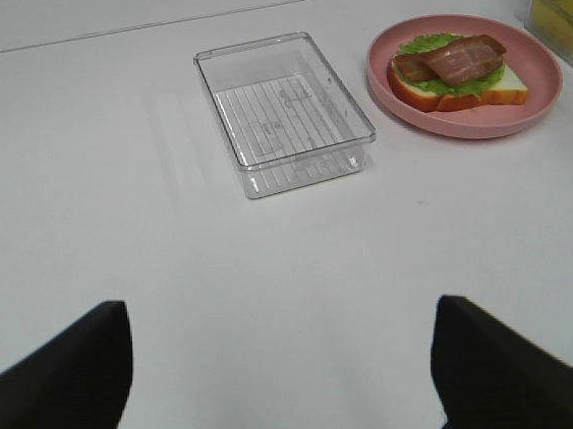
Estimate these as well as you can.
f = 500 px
- the surface at 514,408 depth value: 8.6 cm
- nearer to lens (the surface at 534,330 / the surface at 366,111): the surface at 534,330
- real distance the surface at 514,408 to the surface at 26,190: 49.4 cm
- distance from the surface at 268,402 to the surface at 534,330: 20.9 cm
- depth difference (the surface at 26,190 farther than the surface at 268,402): 12.8 cm
- Euclidean the surface at 167,237–the surface at 366,111: 26.4 cm
- the surface at 77,132 distance to camera: 53.7 cm
